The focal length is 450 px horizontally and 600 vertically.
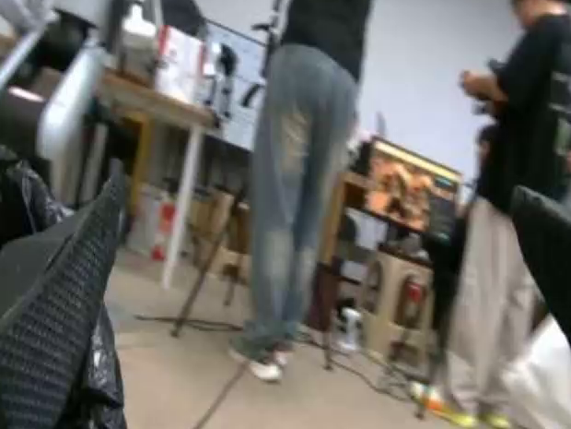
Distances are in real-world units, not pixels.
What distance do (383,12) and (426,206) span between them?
7.626ft

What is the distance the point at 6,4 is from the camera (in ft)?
5.23

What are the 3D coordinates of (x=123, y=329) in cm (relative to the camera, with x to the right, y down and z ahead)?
(-54.0, 29.0, 150.2)

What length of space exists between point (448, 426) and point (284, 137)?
1030mm

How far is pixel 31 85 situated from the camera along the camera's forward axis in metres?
1.38

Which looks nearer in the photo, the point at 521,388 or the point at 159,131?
the point at 521,388

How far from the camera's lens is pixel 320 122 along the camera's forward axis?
5.064ft

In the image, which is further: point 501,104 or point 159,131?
point 159,131

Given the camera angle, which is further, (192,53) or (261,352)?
(192,53)

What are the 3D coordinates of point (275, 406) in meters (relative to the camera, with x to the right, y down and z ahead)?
(-0.029, 0.437, 1.362)

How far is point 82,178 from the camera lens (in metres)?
2.79

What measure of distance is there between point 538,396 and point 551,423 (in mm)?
27

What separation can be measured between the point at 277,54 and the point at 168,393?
891mm

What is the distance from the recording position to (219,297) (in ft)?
7.42

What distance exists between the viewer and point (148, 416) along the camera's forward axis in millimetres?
1066

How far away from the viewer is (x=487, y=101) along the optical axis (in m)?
1.81

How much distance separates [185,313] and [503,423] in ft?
4.39

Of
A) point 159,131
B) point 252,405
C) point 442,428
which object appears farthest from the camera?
point 159,131

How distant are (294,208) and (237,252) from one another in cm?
111.7

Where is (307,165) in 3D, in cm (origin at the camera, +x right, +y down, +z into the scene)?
(7.8, -12.9, 159.4)

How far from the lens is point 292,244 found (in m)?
1.57

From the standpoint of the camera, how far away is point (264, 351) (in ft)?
5.15

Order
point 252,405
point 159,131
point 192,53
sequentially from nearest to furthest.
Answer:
1. point 252,405
2. point 192,53
3. point 159,131
